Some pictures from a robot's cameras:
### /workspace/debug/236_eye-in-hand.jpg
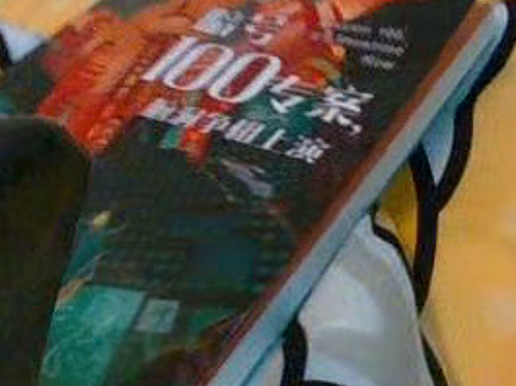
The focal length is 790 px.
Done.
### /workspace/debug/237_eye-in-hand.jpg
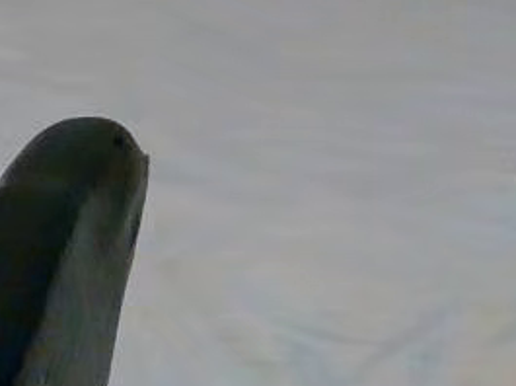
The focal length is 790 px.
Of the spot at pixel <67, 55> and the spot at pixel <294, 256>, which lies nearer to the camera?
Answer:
The spot at pixel <294, 256>.
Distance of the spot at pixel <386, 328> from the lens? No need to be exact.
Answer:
33 cm.
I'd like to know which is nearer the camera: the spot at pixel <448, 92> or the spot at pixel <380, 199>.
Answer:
The spot at pixel <380, 199>.
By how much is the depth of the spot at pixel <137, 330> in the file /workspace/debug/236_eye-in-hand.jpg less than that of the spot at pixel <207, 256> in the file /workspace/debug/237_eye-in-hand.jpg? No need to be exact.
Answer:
19 cm.
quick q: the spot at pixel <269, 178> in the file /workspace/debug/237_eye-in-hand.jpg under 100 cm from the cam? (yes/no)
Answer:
Yes.
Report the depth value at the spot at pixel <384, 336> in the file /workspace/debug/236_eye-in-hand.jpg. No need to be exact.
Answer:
17 cm.
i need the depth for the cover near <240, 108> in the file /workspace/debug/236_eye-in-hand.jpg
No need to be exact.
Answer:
22 cm.
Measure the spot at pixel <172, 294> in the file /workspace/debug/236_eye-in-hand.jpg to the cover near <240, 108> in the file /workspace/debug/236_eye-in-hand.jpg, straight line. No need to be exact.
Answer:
6 cm.
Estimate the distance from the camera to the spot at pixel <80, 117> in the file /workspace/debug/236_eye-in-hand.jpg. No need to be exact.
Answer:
23 cm.
